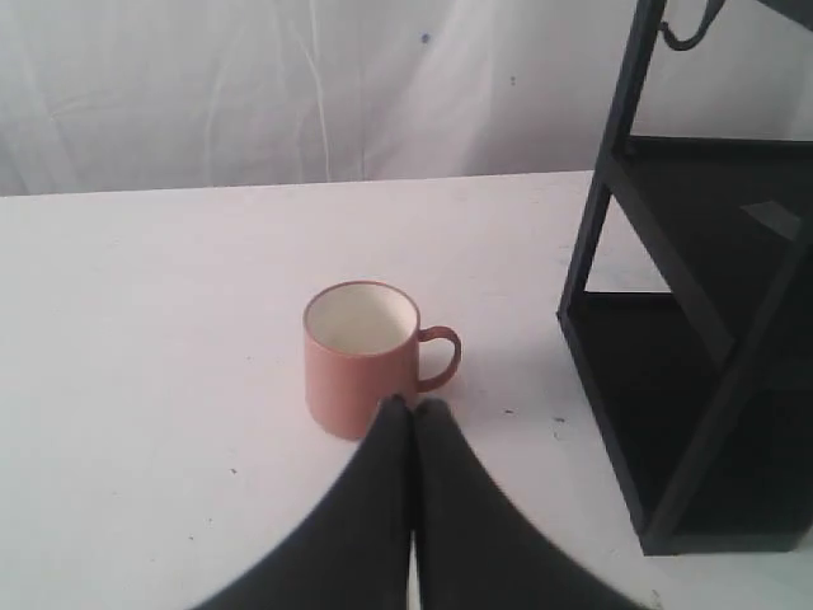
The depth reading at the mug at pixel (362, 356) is 40 cm.
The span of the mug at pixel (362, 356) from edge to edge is 10 cm.
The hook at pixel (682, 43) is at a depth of 35 cm.
